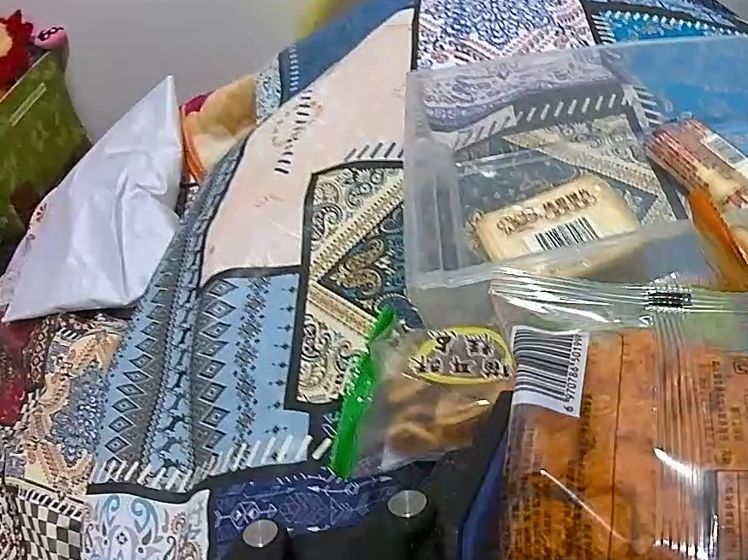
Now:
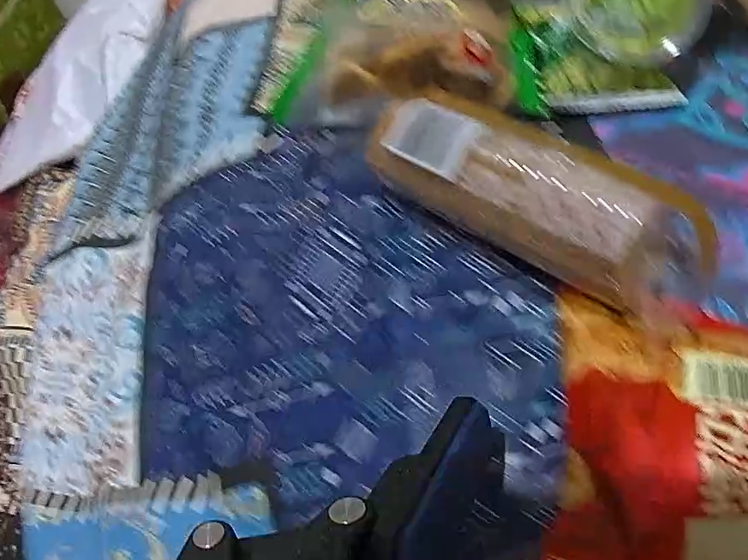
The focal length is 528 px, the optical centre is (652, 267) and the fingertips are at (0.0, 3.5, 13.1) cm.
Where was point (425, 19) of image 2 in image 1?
[474, 365]
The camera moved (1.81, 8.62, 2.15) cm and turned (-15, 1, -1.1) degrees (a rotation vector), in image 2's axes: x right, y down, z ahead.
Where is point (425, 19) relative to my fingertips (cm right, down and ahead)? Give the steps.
In image 1: (474, 365)
Lens distortion: too large to triangulate
Depth by eye ≈ 17.7 cm
Right of the camera ≈ -8.9 cm
Down from the camera ≈ -9.8 cm
Offset = (right, down, depth) - fingertips = (-8.9, -9.8, 17.7) - (0.0, 3.5, 13.1) = (-8.9, -13.3, 4.6) cm
Would closing now pinch that exact spot? no
